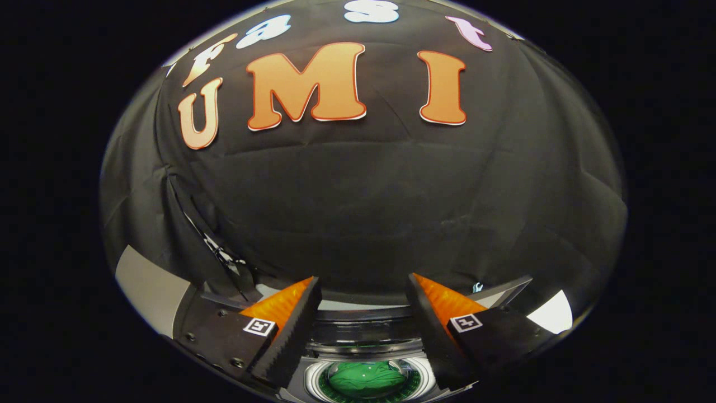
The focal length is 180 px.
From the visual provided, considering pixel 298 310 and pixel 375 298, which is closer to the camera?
pixel 298 310

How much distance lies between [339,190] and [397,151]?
24.9 cm

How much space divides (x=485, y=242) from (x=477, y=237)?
0.067 meters

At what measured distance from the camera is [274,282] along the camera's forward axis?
1.125 m

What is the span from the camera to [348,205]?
26.17 inches

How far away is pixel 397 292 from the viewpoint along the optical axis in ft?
3.264

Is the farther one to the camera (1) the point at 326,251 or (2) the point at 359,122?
(1) the point at 326,251

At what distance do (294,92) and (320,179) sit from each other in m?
0.360

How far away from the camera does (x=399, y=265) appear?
84.6 centimetres

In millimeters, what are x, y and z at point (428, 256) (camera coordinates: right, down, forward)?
(318, 257, 811)

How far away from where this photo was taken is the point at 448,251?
797mm

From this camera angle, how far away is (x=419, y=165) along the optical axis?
0.574m

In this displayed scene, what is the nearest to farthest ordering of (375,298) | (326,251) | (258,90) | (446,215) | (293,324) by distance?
(293,324)
(258,90)
(446,215)
(326,251)
(375,298)

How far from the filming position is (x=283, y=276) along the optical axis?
99.0 centimetres

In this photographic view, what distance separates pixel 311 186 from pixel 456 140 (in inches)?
21.01

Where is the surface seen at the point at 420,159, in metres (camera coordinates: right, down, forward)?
(0.191, -0.188, 0.561)

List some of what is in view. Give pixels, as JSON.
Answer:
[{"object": "dark glossy band", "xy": [363, 313]}, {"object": "pale grey panel", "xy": [147, 291]}, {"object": "washing machine", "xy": [358, 342]}]

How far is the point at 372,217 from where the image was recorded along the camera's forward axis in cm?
69.3
